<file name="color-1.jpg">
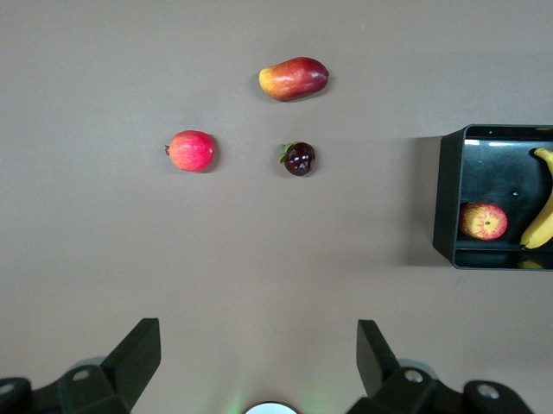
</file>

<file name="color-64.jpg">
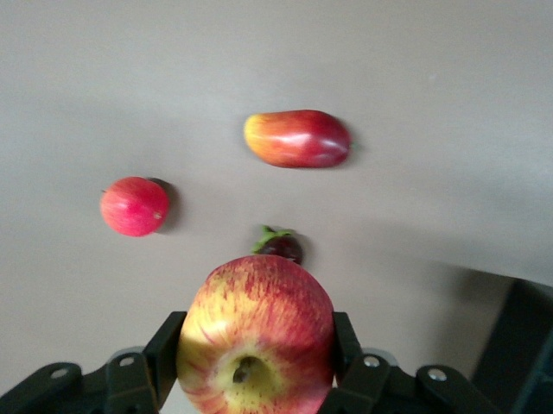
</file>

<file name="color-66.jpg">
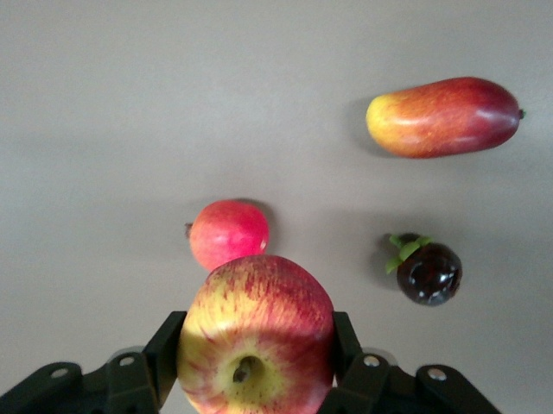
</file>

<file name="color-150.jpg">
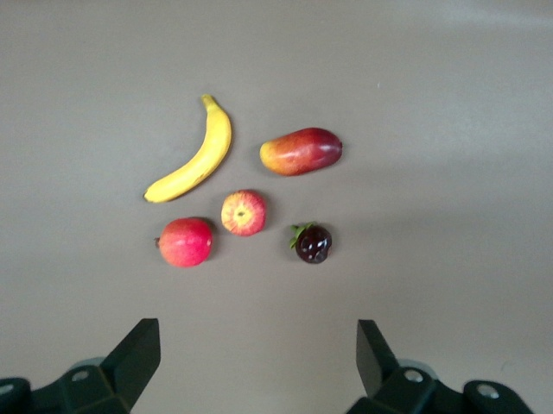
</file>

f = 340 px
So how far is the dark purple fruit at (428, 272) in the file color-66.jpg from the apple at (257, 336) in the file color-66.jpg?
0.230 m

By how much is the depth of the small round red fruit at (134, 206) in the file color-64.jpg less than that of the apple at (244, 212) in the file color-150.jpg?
0.086 m

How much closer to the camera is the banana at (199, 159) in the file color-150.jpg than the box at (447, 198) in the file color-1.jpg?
0.093 m

